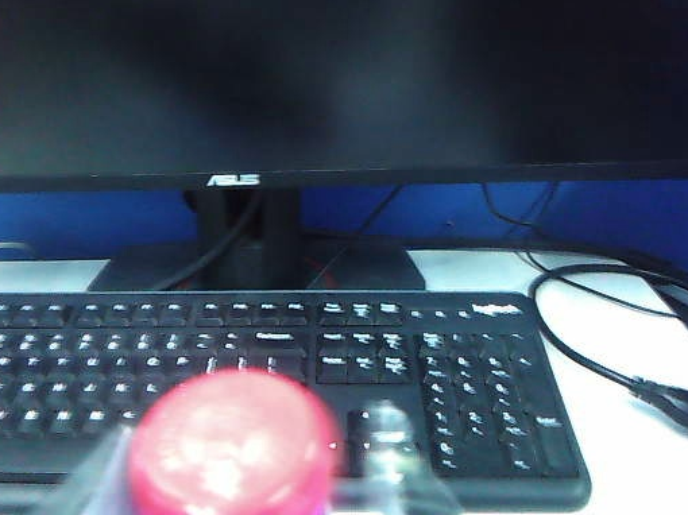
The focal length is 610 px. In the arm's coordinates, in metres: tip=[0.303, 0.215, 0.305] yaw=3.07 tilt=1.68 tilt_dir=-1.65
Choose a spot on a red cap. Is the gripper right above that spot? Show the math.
Red cap: pixel (238, 441)
Going straight down, the gripper lands at: (255, 428)
Error right in the image ≈ -0.003 m
Error up in the image ≈ -0.003 m
Image right, in the arm's axes = (cos(yaw), sin(yaw)) = (cos(3.07), sin(3.07)) = (-0.997, 0.072)
Image up, in the arm's axes = (-sin(yaw), cos(yaw)) = (-0.072, -0.997)
Move = error right × image right + error up × image up = -0.003 × (-0.997, 0.072) + (-0.003) × (-0.072, -0.997) = (0.003, 0.003) m
Goal = tip + move = (0.303, 0.215) + (0.003, 0.003) = (0.306, 0.218) m
Distance to move = √(0.003² + 0.003²) = 0.004 m
Lined up (within 0.02 m)? 0.004 < 0.02, so yes
